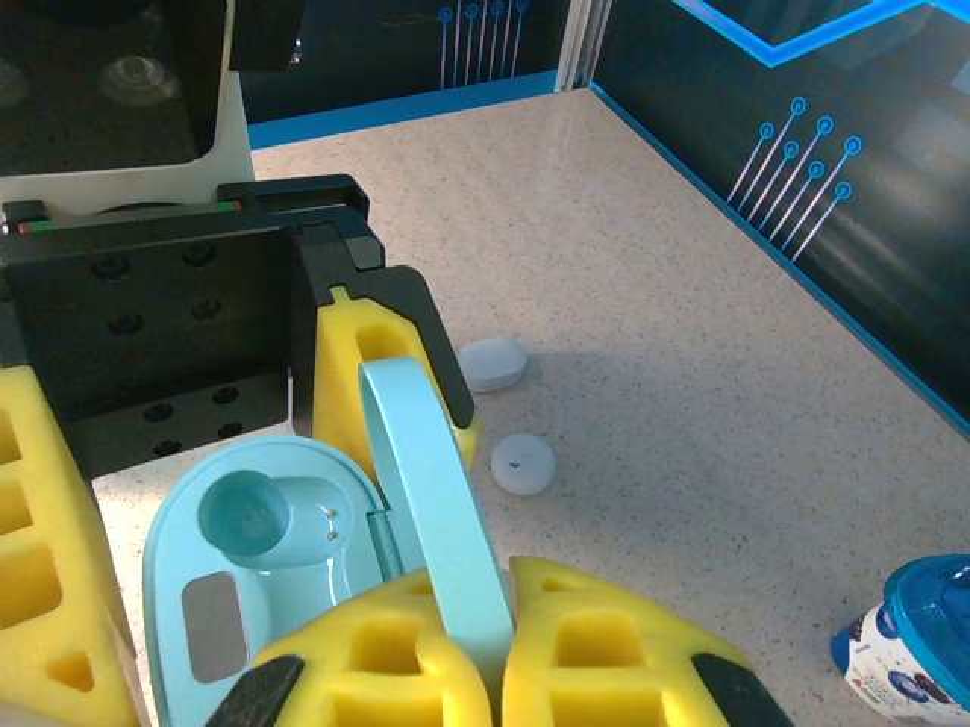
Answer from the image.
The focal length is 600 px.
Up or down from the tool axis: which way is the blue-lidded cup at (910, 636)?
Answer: You'd move down.
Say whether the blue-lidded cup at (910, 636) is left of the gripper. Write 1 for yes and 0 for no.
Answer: 0
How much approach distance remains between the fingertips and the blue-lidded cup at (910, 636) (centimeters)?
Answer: About 15.7 centimeters along the axis.
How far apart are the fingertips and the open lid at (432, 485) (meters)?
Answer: That's about 0.031 meters.
